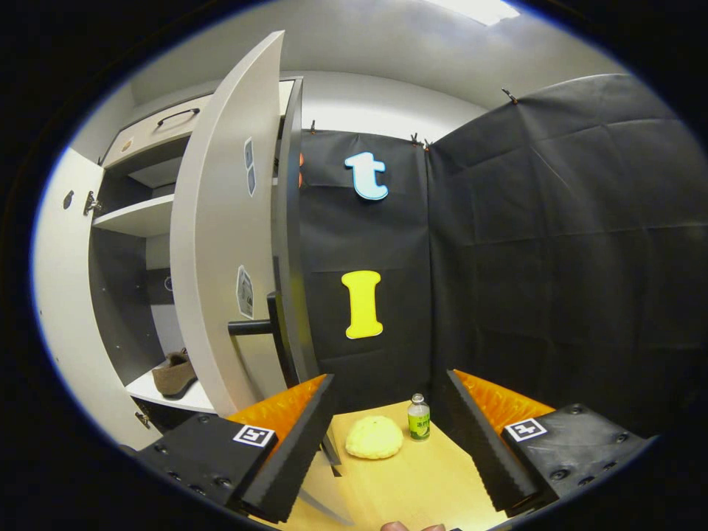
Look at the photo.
Taking depth into account, what's the distance between the yellow sponge at pixel (373, 437) and the point at (533, 379)? Answer in inches. Tell me briefly. The distance is about 23.2 inches.
If I drew a straight line from the point at (536, 134) to the point at (187, 271), how long would it be? Answer in inches. Tell me briefly. Around 37.9 inches.
Tell me if the yellow sponge at pixel (373, 437) is nearer to the camera than 10 inches. True or false? False.
I want to know how far the point at (344, 223) is from the camera. Answer in inches. Tell me briefly. Close to 41.6 inches.
Kindly provide the distance between the point at (540, 144) and the point at (344, 223). Answer in inches. Tell me briefly. Close to 35.2 inches.
